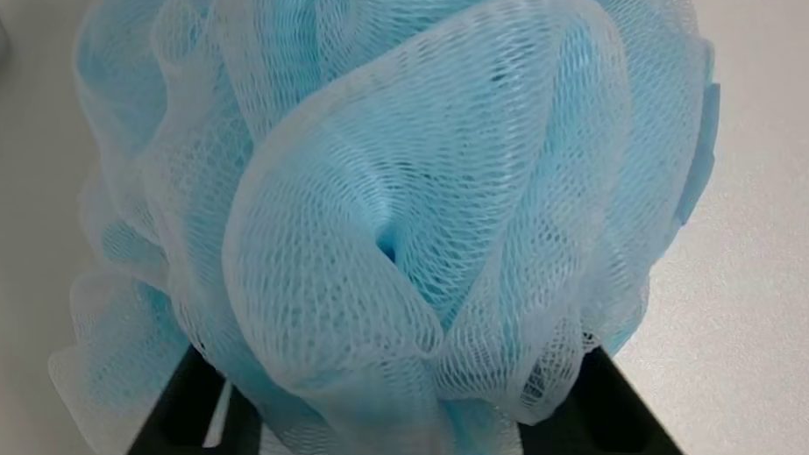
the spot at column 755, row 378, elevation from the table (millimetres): 0
